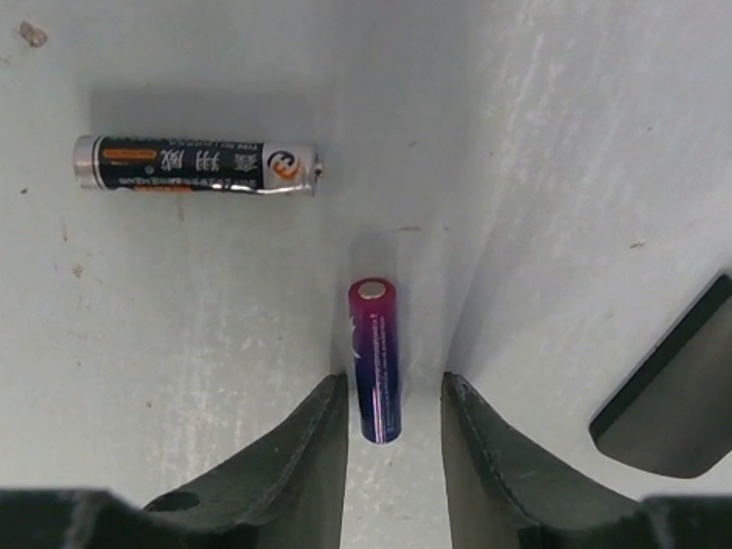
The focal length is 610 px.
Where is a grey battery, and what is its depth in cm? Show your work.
Pixel: (145, 165)
Endpoints: (73, 161), (320, 171)
Size in pixels = √((320 - 73)² + (171 - 161)²) = 247 px
Real size ≈ 4.3 cm
Distance = focal length × real size / size in pixels = 610 × 4.3 / 247 = 10.6 cm
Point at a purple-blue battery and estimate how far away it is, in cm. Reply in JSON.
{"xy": [372, 294], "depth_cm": 13.2}
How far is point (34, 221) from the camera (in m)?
0.122
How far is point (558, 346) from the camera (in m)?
0.147
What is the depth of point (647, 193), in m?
0.123
